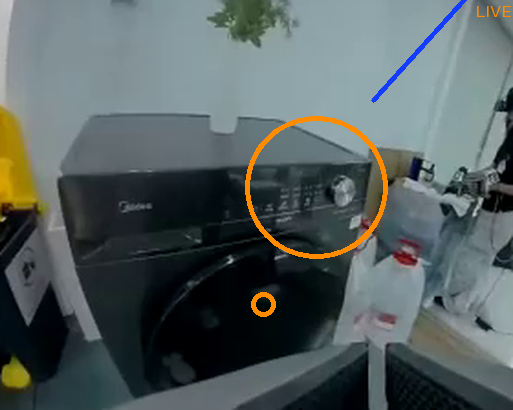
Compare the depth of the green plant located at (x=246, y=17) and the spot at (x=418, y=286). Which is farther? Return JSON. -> {"estimate": "spot at (x=418, y=286)"}
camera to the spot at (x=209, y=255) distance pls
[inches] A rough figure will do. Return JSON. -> {"estimate_in": 20}
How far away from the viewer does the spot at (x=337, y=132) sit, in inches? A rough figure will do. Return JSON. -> {"estimate_in": 56}
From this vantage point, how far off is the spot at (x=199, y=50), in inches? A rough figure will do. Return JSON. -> {"estimate_in": 40}
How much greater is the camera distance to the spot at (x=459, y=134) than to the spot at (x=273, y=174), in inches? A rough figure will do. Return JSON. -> {"estimate_in": 65}
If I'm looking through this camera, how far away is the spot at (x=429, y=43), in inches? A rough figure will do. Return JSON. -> {"estimate_in": 56}
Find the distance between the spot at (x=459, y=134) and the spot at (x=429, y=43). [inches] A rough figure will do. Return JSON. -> {"estimate_in": 46}
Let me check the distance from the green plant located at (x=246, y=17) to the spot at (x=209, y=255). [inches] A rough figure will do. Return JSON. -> {"estimate_in": 19}
